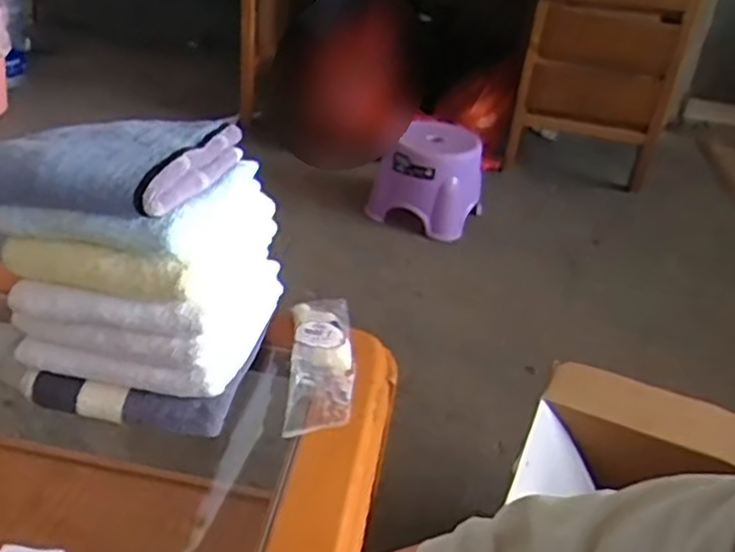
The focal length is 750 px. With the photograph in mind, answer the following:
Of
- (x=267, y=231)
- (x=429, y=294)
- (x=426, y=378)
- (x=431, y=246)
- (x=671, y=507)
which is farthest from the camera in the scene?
(x=431, y=246)

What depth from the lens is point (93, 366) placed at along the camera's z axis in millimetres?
619

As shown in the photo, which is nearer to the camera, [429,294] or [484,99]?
[429,294]

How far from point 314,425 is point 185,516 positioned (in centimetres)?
39.4

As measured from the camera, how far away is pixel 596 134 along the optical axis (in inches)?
80.95

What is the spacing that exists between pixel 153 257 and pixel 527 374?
0.91 m

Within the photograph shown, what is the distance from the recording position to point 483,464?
117.3 cm

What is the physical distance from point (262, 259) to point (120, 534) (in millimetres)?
462

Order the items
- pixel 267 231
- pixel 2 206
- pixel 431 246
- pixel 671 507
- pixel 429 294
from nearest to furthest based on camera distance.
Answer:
pixel 671 507
pixel 2 206
pixel 267 231
pixel 429 294
pixel 431 246

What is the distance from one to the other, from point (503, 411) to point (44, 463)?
714mm

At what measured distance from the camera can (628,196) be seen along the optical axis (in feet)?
6.70

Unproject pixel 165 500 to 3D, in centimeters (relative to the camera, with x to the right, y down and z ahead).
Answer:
(-25.9, 28.9, 96.2)

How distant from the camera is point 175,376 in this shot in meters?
0.61

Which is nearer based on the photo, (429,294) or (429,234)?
(429,294)

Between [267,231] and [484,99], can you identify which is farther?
[484,99]

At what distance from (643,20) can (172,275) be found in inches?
63.65

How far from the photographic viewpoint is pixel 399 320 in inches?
63.08

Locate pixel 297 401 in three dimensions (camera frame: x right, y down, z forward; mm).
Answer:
(-63, 113, 677)

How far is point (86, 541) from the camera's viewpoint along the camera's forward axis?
0.94 meters

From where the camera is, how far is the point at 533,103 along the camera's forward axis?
200.5cm

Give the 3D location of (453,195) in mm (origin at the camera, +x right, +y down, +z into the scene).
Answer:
(199, -185, 1730)

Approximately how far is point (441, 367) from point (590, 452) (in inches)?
16.10

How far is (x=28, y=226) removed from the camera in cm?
58.4
